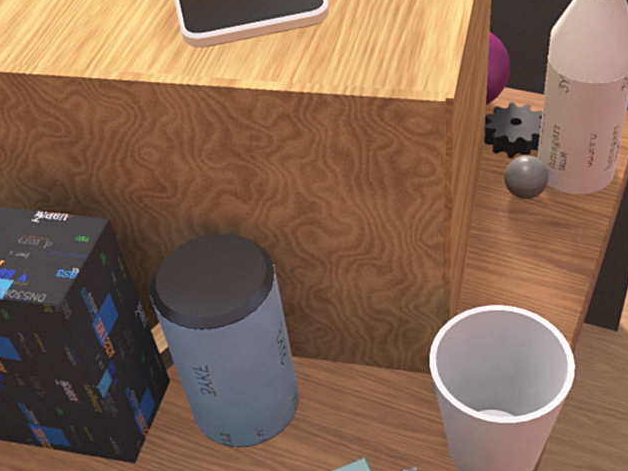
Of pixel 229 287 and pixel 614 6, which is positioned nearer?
pixel 229 287

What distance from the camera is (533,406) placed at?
1.620 feet

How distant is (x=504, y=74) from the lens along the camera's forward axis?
0.689 m

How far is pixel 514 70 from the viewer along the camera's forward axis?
3.737 ft

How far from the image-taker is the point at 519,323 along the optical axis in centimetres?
46.9

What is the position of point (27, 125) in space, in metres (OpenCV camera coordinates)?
(-0.152, -0.058, 0.466)

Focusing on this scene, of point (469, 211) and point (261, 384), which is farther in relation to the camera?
point (469, 211)

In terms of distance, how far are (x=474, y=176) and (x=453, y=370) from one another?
0.577ft

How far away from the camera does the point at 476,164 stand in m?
0.620

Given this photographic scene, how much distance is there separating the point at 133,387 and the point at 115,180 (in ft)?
0.398

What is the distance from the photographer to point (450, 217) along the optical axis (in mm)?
447

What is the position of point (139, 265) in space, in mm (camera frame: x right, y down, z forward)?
(-106, 18, 533)

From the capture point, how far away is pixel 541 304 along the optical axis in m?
0.574

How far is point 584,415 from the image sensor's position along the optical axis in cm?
130.4

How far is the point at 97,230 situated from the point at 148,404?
0.133m

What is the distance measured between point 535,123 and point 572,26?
0.415ft
